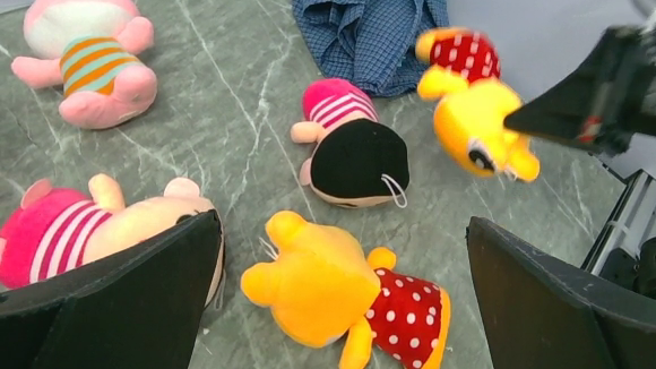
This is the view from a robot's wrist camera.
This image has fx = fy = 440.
Operator: The pink toy seen at [86, 31]: nearer than 0.2 m to the end effector's fingertips?
1: Yes
2: No
Robot: 2: No
